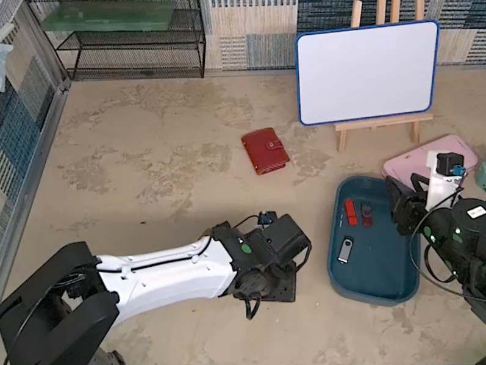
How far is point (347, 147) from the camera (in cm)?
107.8
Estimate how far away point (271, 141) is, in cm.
107.6
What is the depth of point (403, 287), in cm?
87.1
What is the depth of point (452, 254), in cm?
65.5
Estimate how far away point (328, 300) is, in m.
0.86
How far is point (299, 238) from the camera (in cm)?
68.2
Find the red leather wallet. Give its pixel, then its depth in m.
(268, 155), 1.058 m
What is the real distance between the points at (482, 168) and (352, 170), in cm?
27.2
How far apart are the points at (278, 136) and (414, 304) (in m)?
0.46
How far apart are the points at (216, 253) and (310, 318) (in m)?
0.35
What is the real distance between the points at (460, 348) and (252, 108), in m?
0.66
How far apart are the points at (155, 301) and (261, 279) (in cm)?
17.6
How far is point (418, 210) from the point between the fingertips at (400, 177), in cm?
10.7
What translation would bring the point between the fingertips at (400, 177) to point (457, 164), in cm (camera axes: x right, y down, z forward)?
4.5, -3.6, -13.1
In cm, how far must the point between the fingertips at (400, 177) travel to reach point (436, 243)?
14.9
